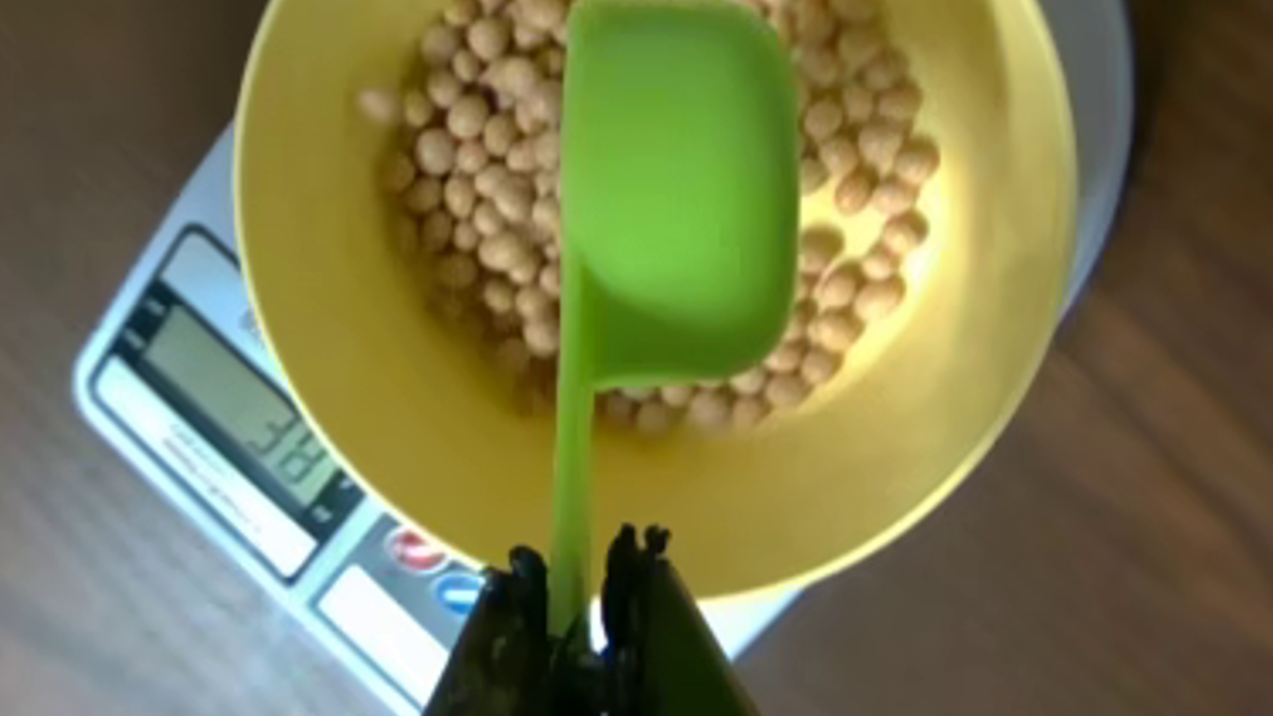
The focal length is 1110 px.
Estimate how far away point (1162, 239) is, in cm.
21.3
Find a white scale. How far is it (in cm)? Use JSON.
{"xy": [178, 385], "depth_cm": 24.7}
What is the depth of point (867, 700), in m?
0.236
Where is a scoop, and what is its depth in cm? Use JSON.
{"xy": [677, 113], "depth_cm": 10.8}
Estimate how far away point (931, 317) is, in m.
0.175
